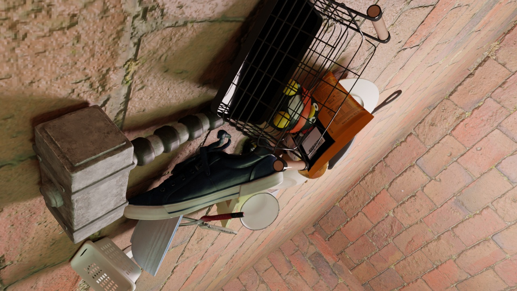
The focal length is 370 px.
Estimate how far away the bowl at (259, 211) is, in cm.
101.6
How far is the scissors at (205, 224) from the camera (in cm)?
94.0
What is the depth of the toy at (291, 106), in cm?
70.9
